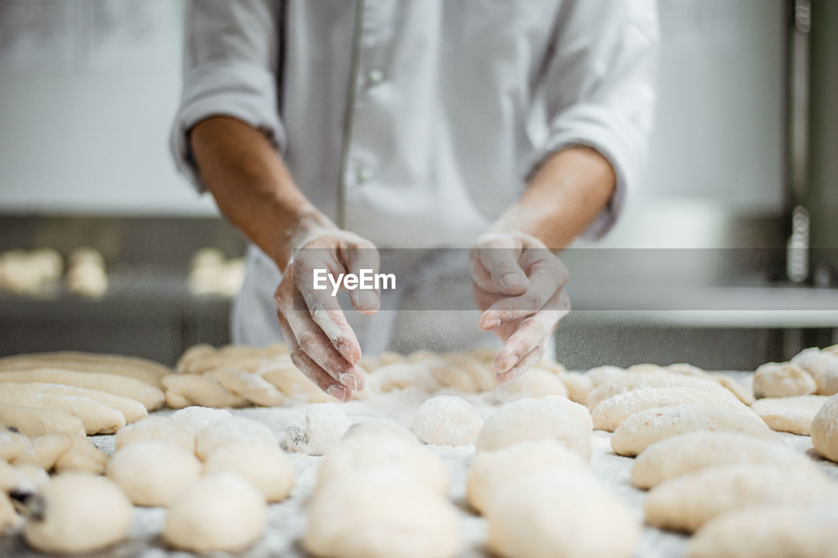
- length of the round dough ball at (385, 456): 10.1 cm
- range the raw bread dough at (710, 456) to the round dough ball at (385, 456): 26.5 cm
